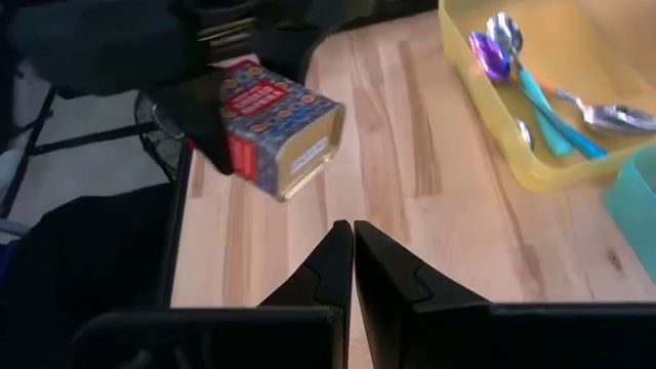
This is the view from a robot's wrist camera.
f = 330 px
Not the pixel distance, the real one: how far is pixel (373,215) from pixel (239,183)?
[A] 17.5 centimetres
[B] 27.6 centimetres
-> [A]
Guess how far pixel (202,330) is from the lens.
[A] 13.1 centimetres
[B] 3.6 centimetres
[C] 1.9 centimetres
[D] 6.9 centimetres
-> [B]
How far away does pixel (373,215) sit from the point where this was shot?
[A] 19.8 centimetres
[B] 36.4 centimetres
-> [B]
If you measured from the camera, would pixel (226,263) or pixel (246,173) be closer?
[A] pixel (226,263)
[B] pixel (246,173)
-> [B]
